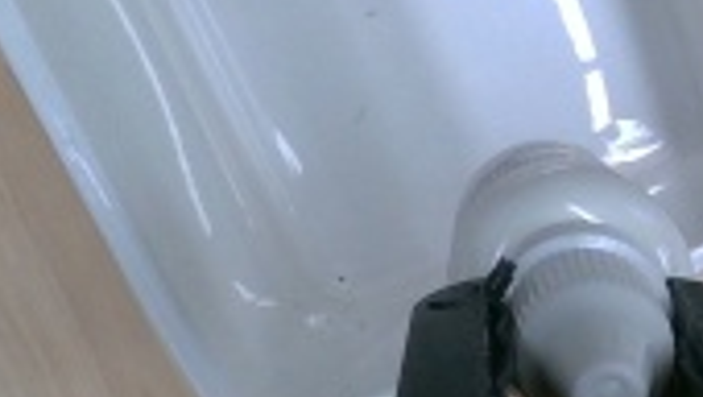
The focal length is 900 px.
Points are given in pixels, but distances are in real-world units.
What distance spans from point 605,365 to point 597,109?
22.7cm

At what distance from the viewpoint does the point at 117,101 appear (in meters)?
0.31

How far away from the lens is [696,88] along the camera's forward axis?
299 mm

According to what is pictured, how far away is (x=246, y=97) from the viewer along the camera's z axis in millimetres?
313

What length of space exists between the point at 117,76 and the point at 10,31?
124 millimetres

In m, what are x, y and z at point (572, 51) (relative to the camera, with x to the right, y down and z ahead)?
(0.075, -0.049, 0.303)

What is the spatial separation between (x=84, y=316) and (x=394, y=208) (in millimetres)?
112

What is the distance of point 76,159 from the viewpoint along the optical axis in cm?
18.9

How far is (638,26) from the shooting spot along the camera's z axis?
30.1cm

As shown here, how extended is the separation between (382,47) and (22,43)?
5.59 inches

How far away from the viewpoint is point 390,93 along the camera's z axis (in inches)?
12.17

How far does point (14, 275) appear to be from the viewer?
1.068ft

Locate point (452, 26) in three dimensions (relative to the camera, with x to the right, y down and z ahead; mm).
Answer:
(35, -56, 306)

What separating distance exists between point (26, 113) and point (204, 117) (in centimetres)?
5.8

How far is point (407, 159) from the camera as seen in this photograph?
310 millimetres

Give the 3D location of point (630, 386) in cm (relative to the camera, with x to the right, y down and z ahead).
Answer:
(2.9, 1.9, 8.8)

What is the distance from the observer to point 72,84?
0.640ft
